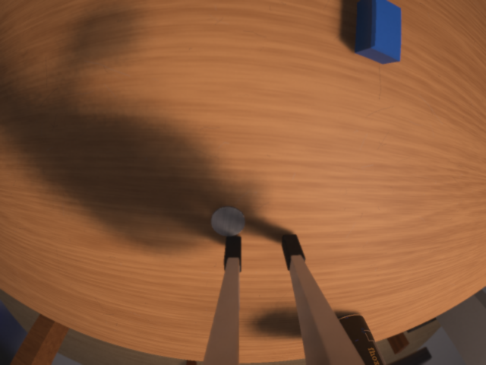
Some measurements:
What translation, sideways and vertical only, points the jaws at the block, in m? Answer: right by 0.052m, then up by 0.119m
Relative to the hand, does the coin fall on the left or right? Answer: left
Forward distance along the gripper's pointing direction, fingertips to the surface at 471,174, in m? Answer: 0.007m
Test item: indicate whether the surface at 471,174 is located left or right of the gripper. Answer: right
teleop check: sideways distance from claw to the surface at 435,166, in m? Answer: right by 0.131m
